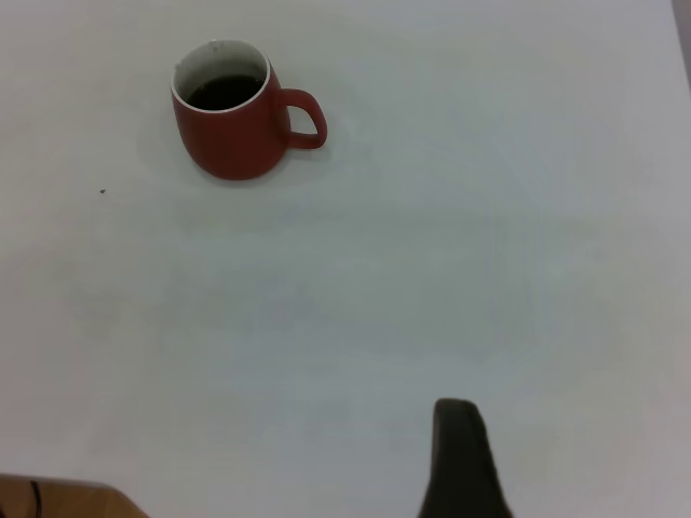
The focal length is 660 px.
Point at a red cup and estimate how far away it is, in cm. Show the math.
Pixel: (235, 142)
Edge pixels: (211, 41), (272, 167)
Apparent span = sqrt((272 - 211)**2 + (167 - 41)**2) = 140 px
Real span ~ 11.2 cm
Distance from the camera = focal length * real span / apparent span = 660 * 11.2 / 140 = 52.8 cm
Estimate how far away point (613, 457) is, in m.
0.459
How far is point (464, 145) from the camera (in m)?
0.595
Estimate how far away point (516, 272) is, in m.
0.531
